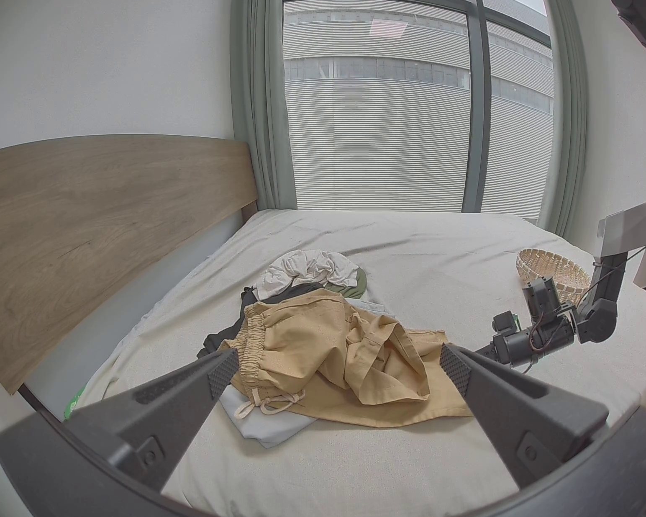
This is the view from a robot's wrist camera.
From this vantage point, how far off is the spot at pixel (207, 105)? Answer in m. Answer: Around 0.872 meters.
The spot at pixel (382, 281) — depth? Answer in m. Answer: Around 0.656 meters.
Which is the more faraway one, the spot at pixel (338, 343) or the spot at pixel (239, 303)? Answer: The spot at pixel (239, 303).
